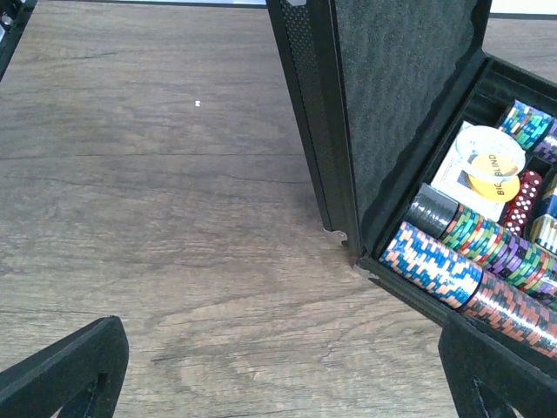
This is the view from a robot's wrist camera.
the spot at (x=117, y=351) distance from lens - 9.1 cm
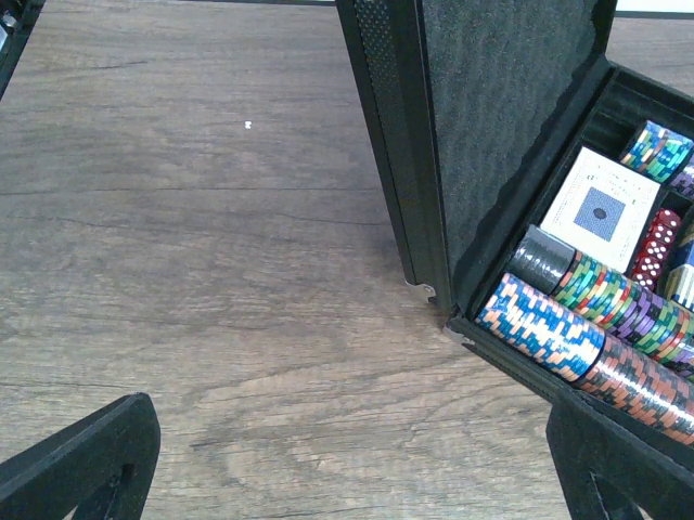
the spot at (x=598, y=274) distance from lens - 26.9 cm
